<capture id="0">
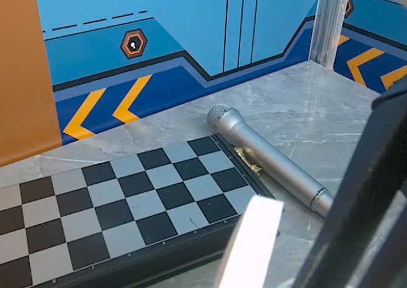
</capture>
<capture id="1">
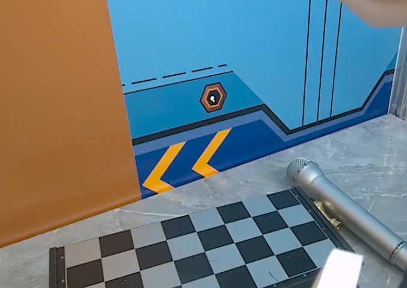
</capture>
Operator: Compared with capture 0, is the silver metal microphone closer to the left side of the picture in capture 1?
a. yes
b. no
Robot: b.
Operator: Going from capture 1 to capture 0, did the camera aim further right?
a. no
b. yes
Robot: b.
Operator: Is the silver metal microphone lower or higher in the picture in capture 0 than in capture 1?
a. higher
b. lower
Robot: a.
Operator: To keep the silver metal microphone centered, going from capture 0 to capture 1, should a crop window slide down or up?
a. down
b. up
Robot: a.
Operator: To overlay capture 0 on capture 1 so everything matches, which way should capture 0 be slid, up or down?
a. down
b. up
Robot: a.
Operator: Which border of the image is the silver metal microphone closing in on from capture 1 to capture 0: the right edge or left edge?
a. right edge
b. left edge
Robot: b.
